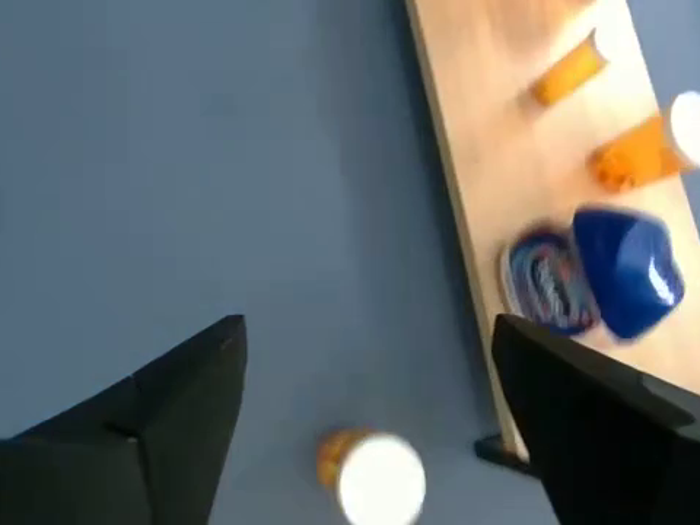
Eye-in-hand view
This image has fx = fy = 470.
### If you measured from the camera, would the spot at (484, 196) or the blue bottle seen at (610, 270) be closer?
blue bottle seen at (610, 270)

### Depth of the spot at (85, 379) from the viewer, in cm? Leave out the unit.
27.2

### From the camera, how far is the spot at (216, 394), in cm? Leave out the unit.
8.3

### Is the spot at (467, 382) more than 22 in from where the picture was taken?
No

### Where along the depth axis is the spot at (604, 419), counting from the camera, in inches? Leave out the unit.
2.9

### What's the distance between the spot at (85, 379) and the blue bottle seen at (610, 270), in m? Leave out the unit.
0.289

